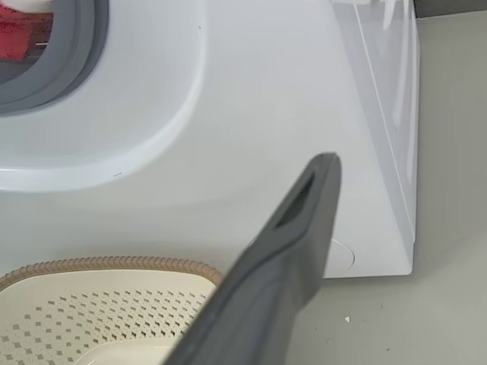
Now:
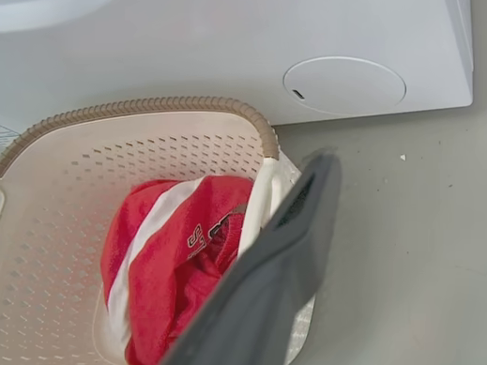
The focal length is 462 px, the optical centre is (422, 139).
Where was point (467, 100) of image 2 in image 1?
[408, 269]
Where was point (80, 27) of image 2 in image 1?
[87, 194]
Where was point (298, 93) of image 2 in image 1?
hidden
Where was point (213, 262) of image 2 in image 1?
out of view
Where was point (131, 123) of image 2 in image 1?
[106, 276]
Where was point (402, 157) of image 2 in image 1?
[348, 318]
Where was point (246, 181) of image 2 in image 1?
hidden
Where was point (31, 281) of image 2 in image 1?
out of view
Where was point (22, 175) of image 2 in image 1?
out of view
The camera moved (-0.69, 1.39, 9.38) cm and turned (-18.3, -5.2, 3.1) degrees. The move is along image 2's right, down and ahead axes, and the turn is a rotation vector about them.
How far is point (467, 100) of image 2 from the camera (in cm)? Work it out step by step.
Match in image 1: (408, 269)
Lens distortion: small
With the camera's turn undone = (408, 269) rotated by (18.3, 5.2, -3.1) degrees = (453, 118)
Disparity in y = 118 - 100 = 18 px
Pixels from centre = 118 - 139 = -21 px
Depth = (focal length * move down - pixels from centre * move ahead) / disparity = (462 * 1.39 - (-21) * 9.38) / 18 = (642.18 - (-196.98)) / 18 = 839.16 / 18 = 46.6 cm
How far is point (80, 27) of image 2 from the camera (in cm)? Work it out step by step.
Match in image 1: (87, 194)
Lens distortion: too large to triangulate
Depth by eye: about 34.9 cm
